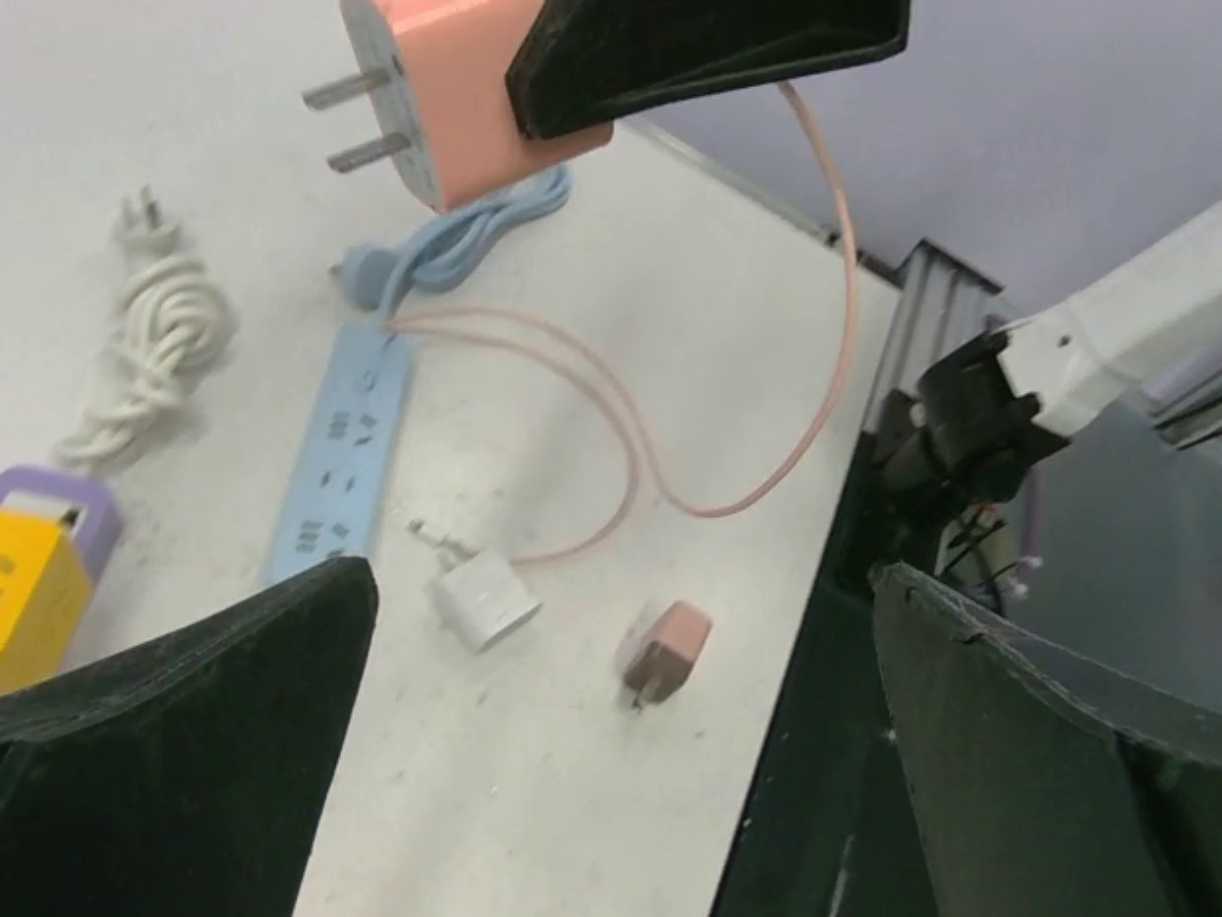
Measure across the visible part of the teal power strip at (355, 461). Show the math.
Physical size ≈ 4.5 cm
Edge pixels: (302, 449), (386, 469)
Size in the image = √((386 - 302)² + (469 - 449)²) = 86 px
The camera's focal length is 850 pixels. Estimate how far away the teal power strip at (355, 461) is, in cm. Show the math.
Depth = focal length · physical size / size in the image = 850 · 4.5 / 86 = 44.5 cm
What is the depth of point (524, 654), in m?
0.472
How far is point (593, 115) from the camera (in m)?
0.163
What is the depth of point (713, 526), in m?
0.561
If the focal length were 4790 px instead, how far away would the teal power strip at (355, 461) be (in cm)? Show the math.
Depth = focal length · physical size / size in the image = 4790 · 4.5 / 86 = 250.6 cm
